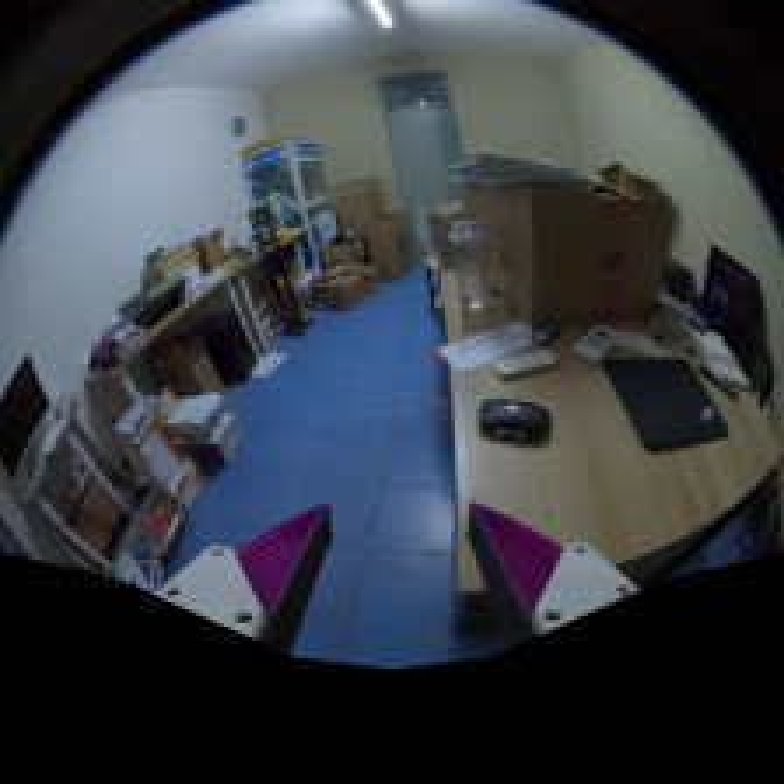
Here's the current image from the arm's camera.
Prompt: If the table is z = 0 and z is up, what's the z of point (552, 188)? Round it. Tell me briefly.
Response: It's 30 centimetres up.

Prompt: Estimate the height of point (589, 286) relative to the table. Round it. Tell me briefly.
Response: It's 10 centimetres up.

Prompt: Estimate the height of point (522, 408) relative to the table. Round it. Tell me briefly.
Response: Its height is 3 centimetres.

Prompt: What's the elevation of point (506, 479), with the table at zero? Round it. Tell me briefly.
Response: It's 0 centimetres up.

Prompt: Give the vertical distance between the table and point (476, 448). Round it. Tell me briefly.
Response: It's 0 centimetres up.

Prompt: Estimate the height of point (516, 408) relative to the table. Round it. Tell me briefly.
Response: It's 3 centimetres up.

